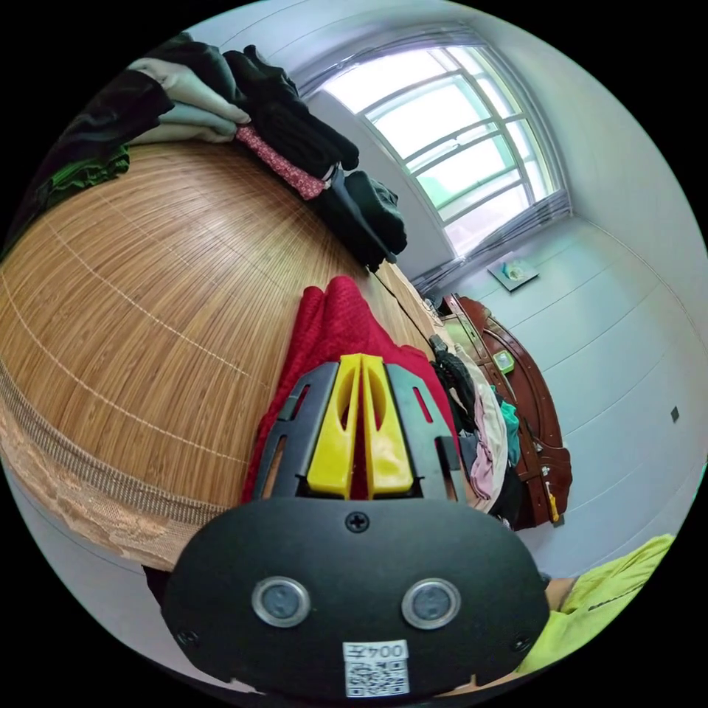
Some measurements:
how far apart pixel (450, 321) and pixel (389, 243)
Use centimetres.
211.5 cm
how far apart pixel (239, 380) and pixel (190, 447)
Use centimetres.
7.9 cm
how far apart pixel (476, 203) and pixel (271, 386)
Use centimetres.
354.7 cm
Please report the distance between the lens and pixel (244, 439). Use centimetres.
15.8 cm
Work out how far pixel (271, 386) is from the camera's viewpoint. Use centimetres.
21.0 cm
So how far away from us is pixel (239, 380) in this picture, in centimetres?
18.1 cm
